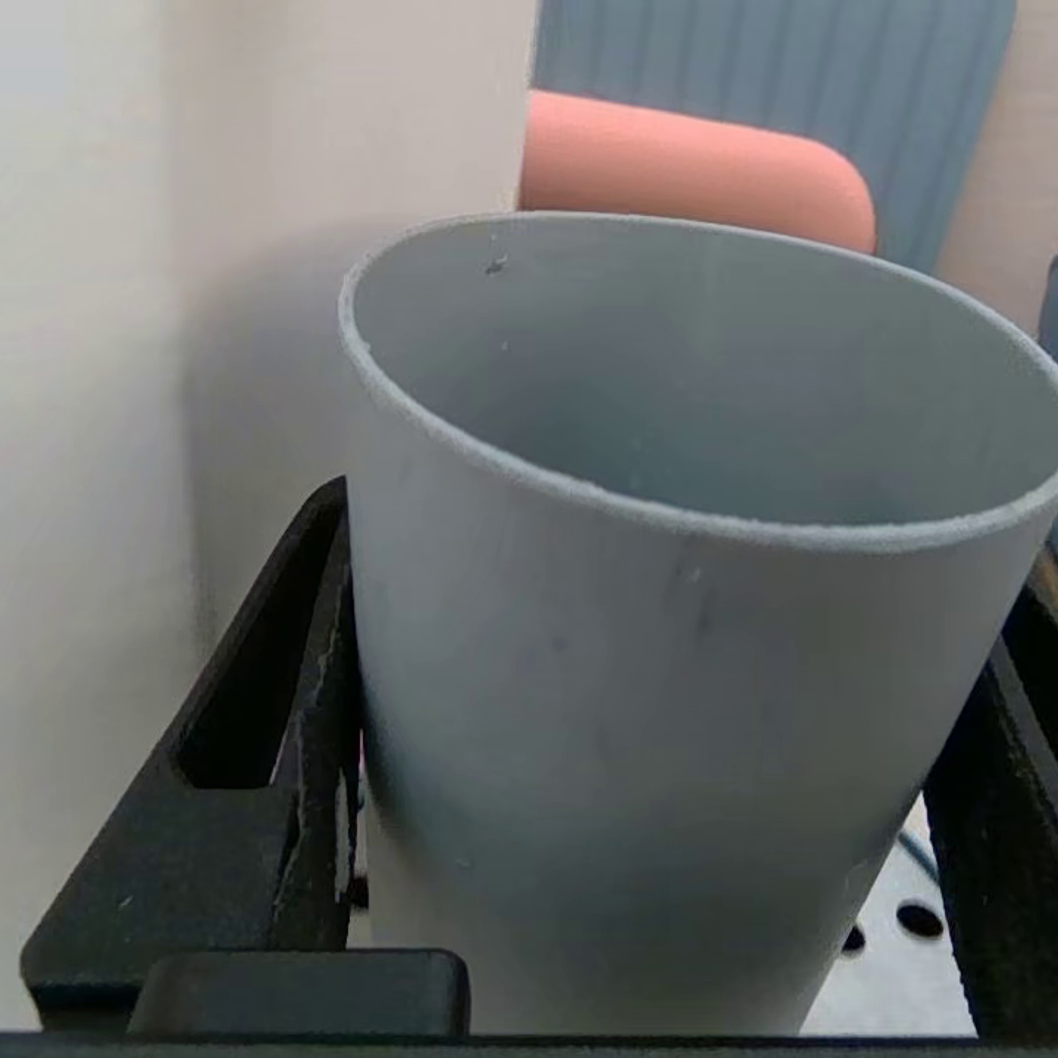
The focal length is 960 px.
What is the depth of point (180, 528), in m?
0.115
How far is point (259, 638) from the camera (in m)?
0.106
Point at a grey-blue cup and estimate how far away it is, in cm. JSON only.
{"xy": [720, 445], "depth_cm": 14.5}
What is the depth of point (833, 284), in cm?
12.8
